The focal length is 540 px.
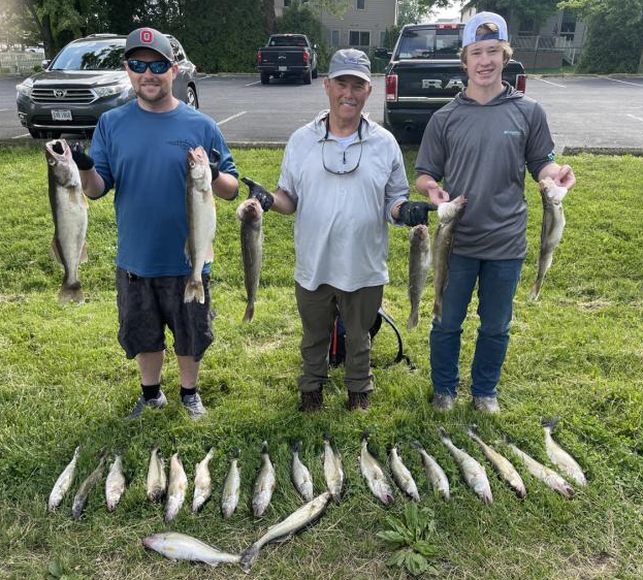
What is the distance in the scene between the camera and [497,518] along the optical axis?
3245mm

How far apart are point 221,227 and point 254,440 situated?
4.09 metres

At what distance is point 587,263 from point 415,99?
4314 mm

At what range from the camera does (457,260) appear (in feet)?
11.9

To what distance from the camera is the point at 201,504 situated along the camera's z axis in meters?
3.34

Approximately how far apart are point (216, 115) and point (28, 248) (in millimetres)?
9118

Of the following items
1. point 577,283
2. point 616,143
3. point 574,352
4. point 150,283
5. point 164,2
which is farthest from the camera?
point 164,2

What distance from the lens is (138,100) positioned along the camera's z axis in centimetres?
320

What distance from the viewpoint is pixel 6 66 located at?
3400cm

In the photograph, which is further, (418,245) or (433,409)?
(433,409)

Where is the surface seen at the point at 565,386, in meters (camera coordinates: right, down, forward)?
(2.01, 0.80, 4.45)

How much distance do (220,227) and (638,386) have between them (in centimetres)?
525

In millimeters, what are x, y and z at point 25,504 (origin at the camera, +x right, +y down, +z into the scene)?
(-1839, 1330, 3347)

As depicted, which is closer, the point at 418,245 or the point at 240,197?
the point at 418,245

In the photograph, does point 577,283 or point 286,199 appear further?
point 577,283

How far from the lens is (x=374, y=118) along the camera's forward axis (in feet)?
46.8

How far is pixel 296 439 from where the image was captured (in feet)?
12.9

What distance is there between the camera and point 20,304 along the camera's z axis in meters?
5.90

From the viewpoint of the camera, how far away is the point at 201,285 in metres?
3.26

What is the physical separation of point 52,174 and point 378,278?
202 centimetres

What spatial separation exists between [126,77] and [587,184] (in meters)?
8.50

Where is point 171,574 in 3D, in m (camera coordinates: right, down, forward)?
(-0.81, 1.55, 2.93)

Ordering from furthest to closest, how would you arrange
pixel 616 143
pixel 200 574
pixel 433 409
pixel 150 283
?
1. pixel 616 143
2. pixel 433 409
3. pixel 150 283
4. pixel 200 574
